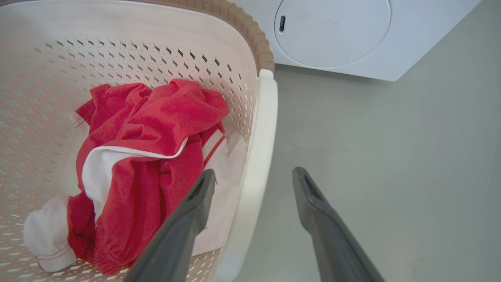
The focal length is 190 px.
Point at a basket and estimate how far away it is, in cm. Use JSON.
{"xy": [79, 44], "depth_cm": 18.3}
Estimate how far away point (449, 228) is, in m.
0.218
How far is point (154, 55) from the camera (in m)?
0.183
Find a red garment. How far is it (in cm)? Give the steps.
Pixel: (139, 118)
Edge pixels: (72, 248), (177, 79)
Size in pixels = √((177 − 72)² + (248 − 79)²) = 199 px
Actual size ≈ 17.6 cm
Depth = focal length × actual size ÷ size in pixels = 190 × 17.6 ÷ 199 = 16.8 cm
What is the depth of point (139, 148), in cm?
15.8
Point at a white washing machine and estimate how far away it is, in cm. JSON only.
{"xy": [357, 37], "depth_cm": 21.6}
